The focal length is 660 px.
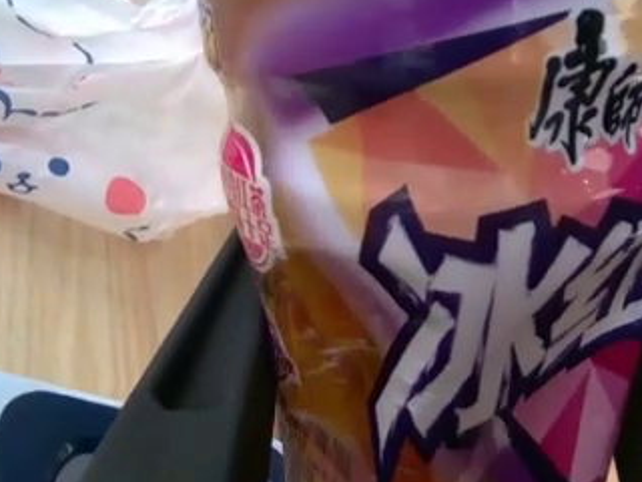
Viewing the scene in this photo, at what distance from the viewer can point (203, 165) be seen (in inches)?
11.14

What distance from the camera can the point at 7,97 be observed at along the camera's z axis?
0.229 m

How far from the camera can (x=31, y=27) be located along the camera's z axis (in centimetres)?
20.2

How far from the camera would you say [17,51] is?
213 millimetres

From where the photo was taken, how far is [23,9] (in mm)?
198

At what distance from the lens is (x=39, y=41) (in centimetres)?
20.8

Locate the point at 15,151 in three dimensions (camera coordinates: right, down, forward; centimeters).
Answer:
(-10.5, -3.1, 23.7)

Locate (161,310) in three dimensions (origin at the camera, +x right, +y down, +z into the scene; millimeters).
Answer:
(-70, 31, 298)

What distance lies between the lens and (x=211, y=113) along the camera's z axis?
266mm

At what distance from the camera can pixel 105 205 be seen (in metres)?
0.269

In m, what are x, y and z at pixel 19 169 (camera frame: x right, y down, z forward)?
(-0.105, -0.025, 0.240)

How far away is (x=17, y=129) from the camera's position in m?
0.236
